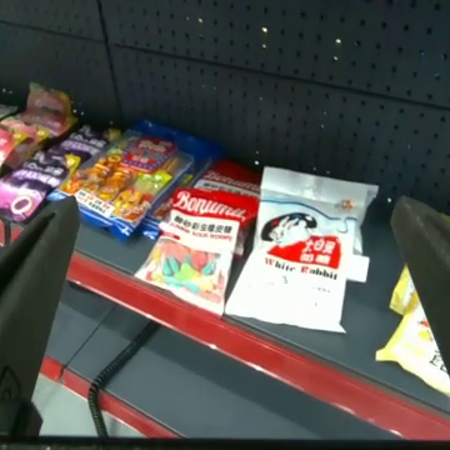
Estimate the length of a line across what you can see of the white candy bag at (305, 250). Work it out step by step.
Physical size ≈ 14.1 cm
Opposite edges: (255, 241), (368, 262)
Size in pixels = √((368 − 255)² + (262 − 241)²) = 115 px
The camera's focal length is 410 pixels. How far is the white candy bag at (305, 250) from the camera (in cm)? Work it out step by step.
Depth = focal length × physical size / size in pixels = 410 × 14.1 / 115 = 50.3 cm
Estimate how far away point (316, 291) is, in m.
0.49
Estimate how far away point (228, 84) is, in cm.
62.0
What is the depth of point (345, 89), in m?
0.55
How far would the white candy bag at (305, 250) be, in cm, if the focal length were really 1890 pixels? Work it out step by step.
Depth = focal length × physical size / size in pixels = 1890 × 14.1 / 115 = 231.7 cm
